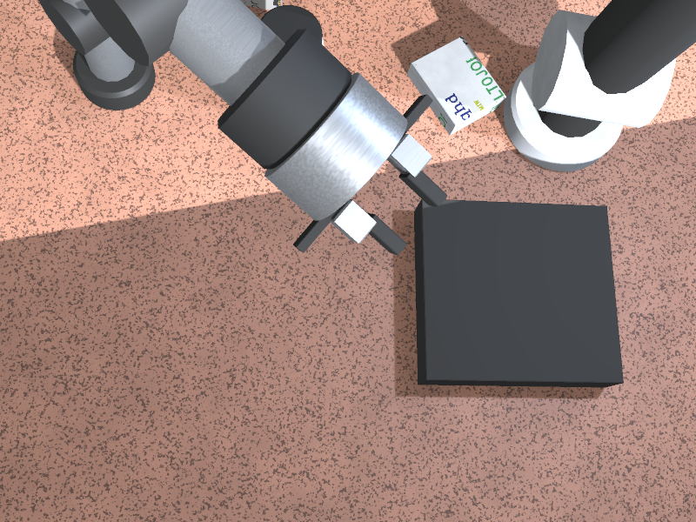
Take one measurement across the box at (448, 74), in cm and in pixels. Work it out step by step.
Actual size ≈ 8.9 cm
Opposite edges: (432, 51), (479, 117)
Apparent size = √((479 - 432)² + (117 - 51)²) = 81 px
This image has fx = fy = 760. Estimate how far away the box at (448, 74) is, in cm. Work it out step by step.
Depth = focal length × actual size / apparent size = 760 × 8.9 / 81 = 83.5 cm
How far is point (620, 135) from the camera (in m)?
0.859
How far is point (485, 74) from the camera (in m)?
0.830
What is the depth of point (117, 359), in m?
0.733
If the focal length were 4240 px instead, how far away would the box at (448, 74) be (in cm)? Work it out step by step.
Depth = focal length × actual size / apparent size = 4240 × 8.9 / 81 = 465.9 cm
